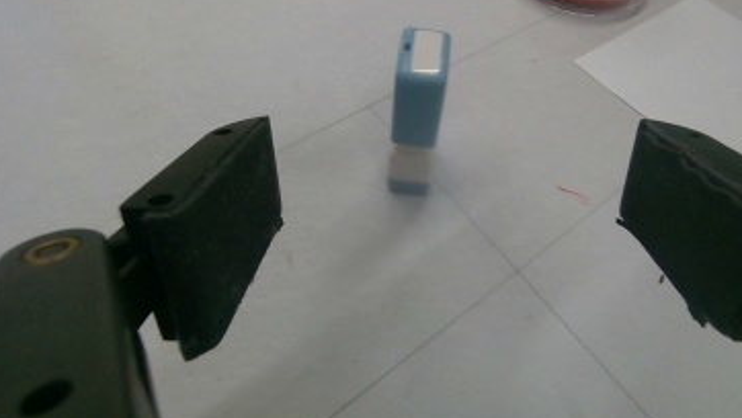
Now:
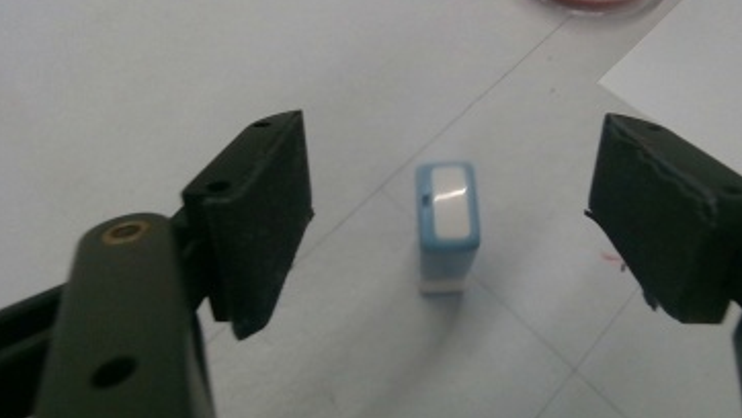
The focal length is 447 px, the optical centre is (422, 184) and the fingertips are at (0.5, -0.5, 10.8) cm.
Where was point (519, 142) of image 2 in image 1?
[498, 92]
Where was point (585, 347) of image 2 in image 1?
[530, 254]
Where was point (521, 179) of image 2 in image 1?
[495, 119]
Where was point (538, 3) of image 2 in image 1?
out of view
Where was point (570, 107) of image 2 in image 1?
[547, 75]
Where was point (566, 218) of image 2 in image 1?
[531, 155]
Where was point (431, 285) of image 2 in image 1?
[399, 177]
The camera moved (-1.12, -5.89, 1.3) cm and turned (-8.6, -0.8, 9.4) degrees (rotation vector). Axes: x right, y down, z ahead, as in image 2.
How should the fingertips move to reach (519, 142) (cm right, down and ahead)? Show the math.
Match in image 1: (498, 92)
Lens distortion: small
With the camera's turn undone = (498, 92) rotated by (8.6, 0.8, -9.4) degrees = (486, 7)
Parallax in y = 7 - 142 = -135 px
Pixels from centre = 7 - 184 = -177 px
Depth = (focal length · move down - pixels from centre · move ahead) / parallax = (447 · (-5.89) - (-177) · 1.3) / (-135) = (-2632.83 - (-230.1)) / (-135) = -2402.73 / (-135) = 17.8 cm
Right of the camera = (x - centre x) · depth / focal length = (519 - 422) · 17.8 / 447 = 3.9 cm
Down from the camera = (y - centre y) · depth / focal length = (142 - 184) · 17.8 / 447 = -1.7 cm
Offset = (right, down, depth) - fingertips = (3.9, -1.7, 17.8) - (0.5, -0.5, 10.8) = (3.4, -1.2, 7.0) cm
Between the fingers? no
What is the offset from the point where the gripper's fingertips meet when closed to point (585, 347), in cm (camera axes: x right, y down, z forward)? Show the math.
Match in image 1: (530, 254)
Lens distortion: small
With the camera's turn undone = (530, 254) rotated by (8.6, 0.8, -9.4) degrees = (540, 168)
Parallax in y = 168 - 347 = -179 px
Pixels from centre = 168 - 184 = -16 px
Depth = (focal length · move down - pixels from centre · move ahead) / parallax = (447 · (-5.89) - (-16) · 1.3) / (-179) = (-2632.83 - (-20.8)) / (-179) = -2612.03 / (-179) = 14.6 cm
Right of the camera = (x - centre x) · depth / focal length = (585 - 422) · 14.6 / 447 = 5.3 cm
Down from the camera = (y - centre y) · depth / focal length = (347 - 184) · 14.6 / 447 = 5.3 cm
Offset = (right, down, depth) - fingertips = (5.3, 5.3, 14.6) - (0.5, -0.5, 10.8) = (4.8, 5.8, 3.8) cm
Between the fingers? no
